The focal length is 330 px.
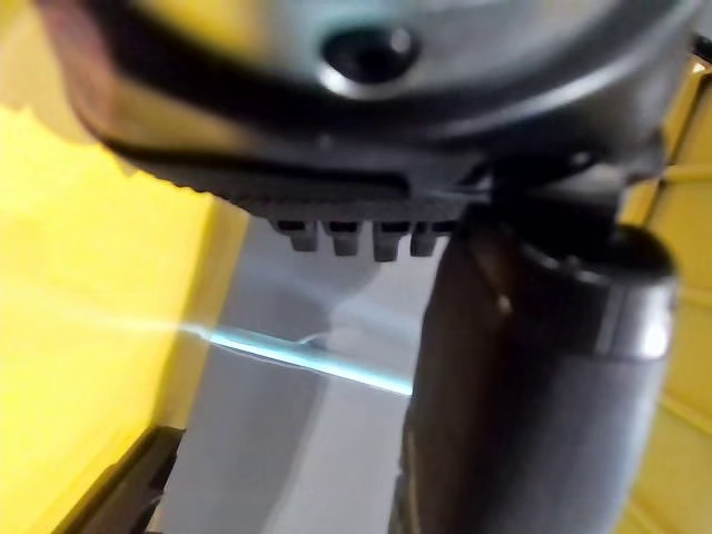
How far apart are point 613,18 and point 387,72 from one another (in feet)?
0.09

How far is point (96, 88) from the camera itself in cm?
4.6

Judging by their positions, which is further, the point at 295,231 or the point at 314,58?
the point at 295,231

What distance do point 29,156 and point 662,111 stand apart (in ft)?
0.61

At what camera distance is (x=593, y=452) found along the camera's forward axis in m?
0.05

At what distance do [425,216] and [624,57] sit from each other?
0.04 meters

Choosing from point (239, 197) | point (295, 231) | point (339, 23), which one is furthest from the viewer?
point (295, 231)

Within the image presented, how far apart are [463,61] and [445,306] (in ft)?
0.13

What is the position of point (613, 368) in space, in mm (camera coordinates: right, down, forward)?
(33, 11, 45)

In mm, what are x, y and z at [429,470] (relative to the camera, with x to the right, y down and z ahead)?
(12, 37, 66)

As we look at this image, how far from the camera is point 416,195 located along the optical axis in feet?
0.20

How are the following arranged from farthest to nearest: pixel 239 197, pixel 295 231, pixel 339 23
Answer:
pixel 295 231, pixel 239 197, pixel 339 23

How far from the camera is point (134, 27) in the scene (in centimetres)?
4.1

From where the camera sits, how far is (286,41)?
0.04 m

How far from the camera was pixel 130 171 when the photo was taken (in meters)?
0.20

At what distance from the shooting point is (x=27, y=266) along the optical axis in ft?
0.44

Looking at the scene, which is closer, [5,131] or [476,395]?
[476,395]

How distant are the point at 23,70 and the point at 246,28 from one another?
0.13 m

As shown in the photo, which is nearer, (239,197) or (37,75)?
(239,197)

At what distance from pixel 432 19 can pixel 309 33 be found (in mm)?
15

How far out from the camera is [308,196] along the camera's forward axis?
2.57 inches

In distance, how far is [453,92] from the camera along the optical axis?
46mm

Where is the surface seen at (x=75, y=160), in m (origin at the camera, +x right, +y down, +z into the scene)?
(-0.134, -0.056, 0.149)
